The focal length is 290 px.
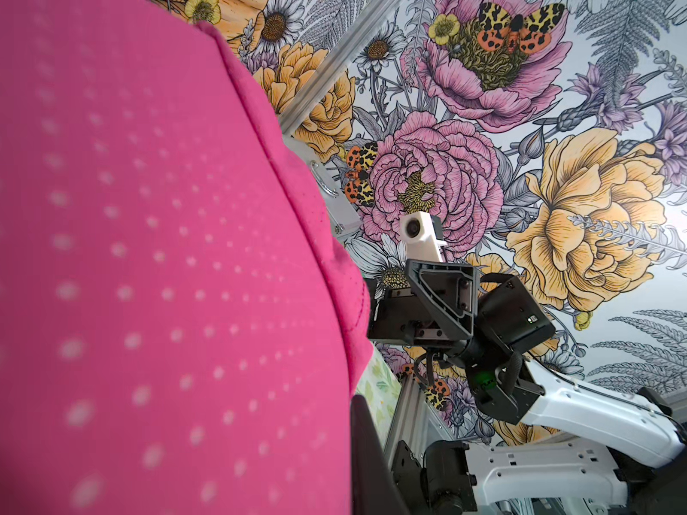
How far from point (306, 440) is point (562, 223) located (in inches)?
29.29

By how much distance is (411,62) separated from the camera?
2.191 feet

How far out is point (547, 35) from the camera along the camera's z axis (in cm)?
56.6

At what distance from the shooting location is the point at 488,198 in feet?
2.18

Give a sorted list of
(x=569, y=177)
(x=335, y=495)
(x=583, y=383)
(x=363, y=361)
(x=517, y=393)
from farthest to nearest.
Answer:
(x=569, y=177), (x=583, y=383), (x=517, y=393), (x=363, y=361), (x=335, y=495)

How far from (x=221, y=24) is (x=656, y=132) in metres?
0.81

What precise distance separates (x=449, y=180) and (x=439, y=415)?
597 mm

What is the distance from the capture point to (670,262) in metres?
0.57

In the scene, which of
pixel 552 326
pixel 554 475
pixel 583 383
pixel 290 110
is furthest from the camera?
pixel 290 110

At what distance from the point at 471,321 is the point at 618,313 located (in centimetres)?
60.1

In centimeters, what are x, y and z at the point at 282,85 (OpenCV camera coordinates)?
(-14.6, -38.5, 68.2)

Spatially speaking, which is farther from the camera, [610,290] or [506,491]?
[610,290]

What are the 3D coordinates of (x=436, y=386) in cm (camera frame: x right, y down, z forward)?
(25.5, 32.9, 79.6)

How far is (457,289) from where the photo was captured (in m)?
0.27

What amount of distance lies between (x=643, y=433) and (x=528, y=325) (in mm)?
236

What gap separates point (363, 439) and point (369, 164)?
732 mm

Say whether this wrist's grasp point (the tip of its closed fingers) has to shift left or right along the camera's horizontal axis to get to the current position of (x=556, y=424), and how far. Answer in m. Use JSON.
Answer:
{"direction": "right", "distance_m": 0.275}

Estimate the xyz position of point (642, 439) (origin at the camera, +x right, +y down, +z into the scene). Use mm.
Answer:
(381, 216, 367)

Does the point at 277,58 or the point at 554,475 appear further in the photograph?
the point at 277,58

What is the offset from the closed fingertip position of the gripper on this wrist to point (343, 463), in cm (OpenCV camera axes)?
(-0.2, -0.1, -2.6)

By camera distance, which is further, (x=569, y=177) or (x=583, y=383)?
(x=569, y=177)

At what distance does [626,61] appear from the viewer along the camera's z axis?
531mm

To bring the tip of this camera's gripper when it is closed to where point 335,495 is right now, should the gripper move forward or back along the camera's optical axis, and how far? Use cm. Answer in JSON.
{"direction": "back", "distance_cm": 3.4}

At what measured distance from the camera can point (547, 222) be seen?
0.63 metres

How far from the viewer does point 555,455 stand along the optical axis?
0.44m

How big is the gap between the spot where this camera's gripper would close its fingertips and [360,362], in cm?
1.8

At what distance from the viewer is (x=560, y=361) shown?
677mm
